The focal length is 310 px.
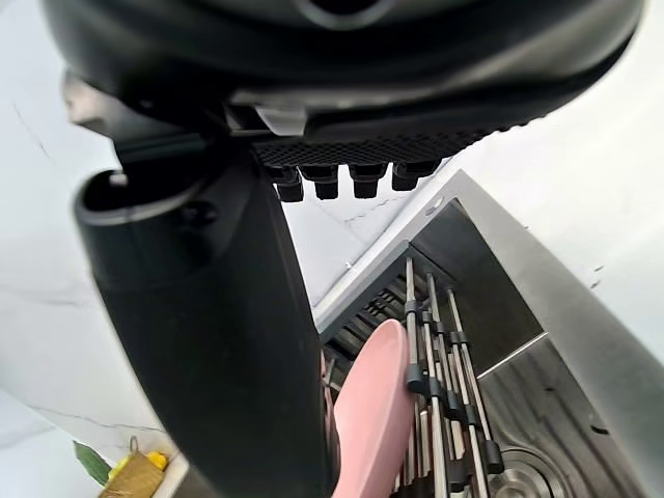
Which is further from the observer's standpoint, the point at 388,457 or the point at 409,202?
the point at 409,202

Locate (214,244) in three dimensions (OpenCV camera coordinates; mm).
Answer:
(-18, -1, 48)

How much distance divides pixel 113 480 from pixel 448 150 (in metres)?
1.04

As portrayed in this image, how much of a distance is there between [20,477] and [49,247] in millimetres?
643

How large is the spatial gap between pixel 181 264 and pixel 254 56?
31 millimetres

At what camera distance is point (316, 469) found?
76 millimetres

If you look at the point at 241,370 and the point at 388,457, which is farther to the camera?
the point at 388,457

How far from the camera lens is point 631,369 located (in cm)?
10.2

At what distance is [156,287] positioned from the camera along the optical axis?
0.05 m

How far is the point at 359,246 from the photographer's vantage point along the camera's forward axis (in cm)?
52.6

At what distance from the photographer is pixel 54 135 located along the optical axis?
0.50 meters

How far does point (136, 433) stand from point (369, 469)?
893 millimetres

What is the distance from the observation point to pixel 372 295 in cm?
38.9

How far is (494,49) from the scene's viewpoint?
0.151 feet

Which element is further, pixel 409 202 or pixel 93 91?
pixel 409 202

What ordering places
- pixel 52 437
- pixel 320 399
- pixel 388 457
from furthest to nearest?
pixel 52 437, pixel 388 457, pixel 320 399

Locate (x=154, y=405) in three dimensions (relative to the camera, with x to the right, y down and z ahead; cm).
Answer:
(-3.2, 2.7, 5.7)

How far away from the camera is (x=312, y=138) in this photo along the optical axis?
0.07m

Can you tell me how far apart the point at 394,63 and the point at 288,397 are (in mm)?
63

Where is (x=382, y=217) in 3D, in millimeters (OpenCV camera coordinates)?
(73, -57, 500)

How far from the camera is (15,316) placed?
2.269 ft

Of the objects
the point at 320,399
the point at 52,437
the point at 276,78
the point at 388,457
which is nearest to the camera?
the point at 276,78

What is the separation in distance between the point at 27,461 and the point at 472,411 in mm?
1144
